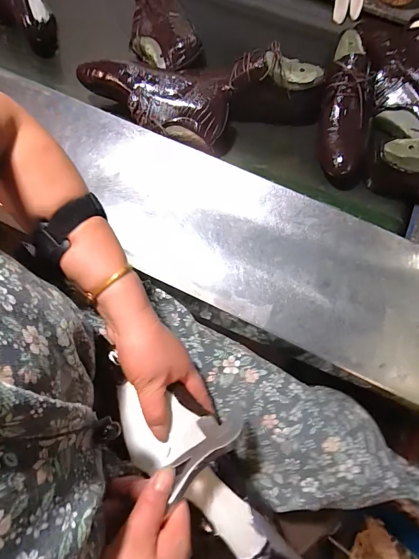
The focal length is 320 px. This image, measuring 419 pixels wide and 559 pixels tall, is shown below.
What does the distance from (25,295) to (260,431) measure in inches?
11.55

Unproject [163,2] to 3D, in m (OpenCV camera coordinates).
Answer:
(-0.085, -0.507, 0.591)

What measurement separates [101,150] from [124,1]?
58.3cm

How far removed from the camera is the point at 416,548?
2.083ft

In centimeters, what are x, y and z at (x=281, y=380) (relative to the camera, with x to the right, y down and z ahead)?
(8.9, 12.5, 39.9)

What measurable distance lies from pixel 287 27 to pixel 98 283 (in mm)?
702

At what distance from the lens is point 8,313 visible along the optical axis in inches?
7.56

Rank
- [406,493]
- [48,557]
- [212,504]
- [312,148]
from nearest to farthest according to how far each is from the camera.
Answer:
[48,557] < [212,504] < [406,493] < [312,148]

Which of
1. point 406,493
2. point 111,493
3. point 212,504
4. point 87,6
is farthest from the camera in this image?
point 87,6

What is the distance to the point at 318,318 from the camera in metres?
0.46

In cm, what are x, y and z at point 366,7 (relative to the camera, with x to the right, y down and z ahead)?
(32.9, -56.8, 67.4)

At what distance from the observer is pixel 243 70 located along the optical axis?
1.746ft

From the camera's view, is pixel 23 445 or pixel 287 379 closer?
pixel 23 445

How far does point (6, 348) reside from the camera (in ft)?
0.60

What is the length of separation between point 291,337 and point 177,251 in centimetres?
20.9

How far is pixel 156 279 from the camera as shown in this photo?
0.48m

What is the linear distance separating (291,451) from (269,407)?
0.05 metres

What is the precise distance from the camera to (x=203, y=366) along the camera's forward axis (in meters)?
0.39

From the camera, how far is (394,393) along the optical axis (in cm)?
43.0

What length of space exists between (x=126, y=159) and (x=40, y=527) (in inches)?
19.31

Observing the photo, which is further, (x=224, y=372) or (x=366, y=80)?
(x=366, y=80)

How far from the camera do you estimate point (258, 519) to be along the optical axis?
345 millimetres

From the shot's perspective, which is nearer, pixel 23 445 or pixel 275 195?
pixel 23 445
